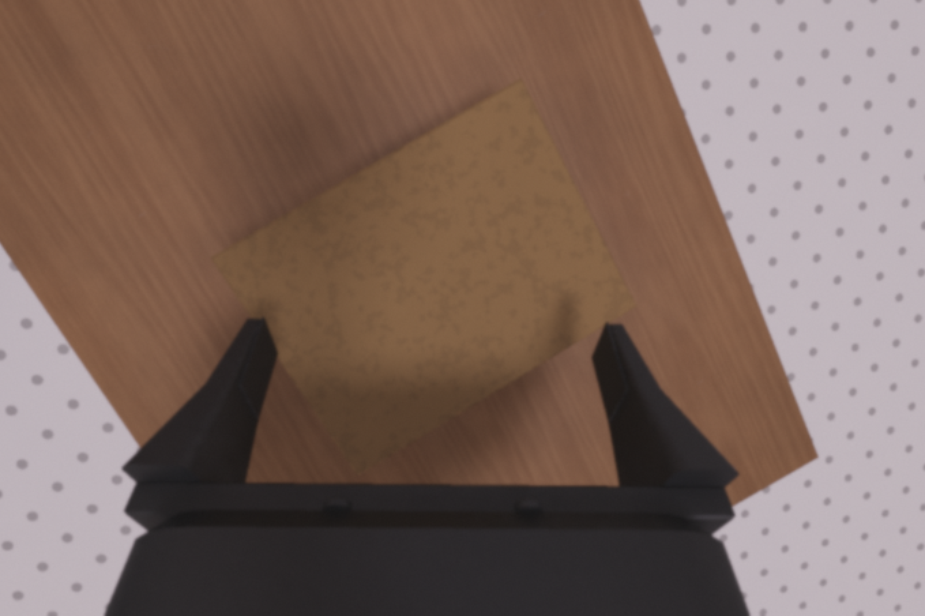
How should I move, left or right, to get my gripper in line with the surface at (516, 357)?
Right
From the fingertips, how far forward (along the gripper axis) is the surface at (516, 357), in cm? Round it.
1 cm
